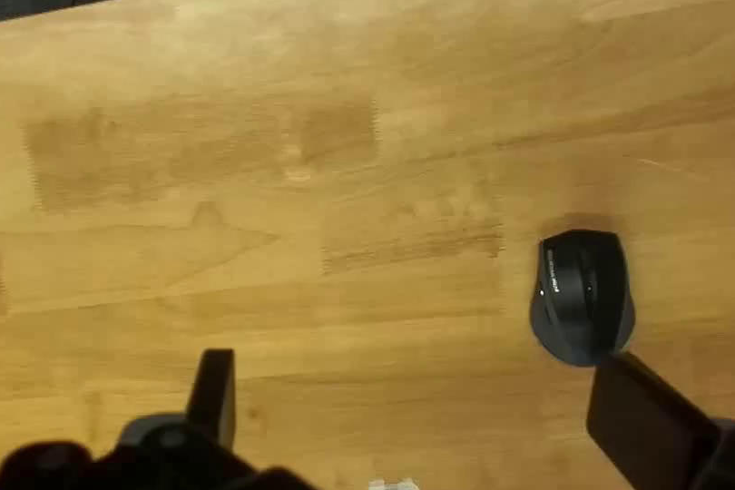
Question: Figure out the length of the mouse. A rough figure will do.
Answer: About 100 mm.

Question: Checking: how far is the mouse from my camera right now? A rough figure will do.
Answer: About 464 mm.

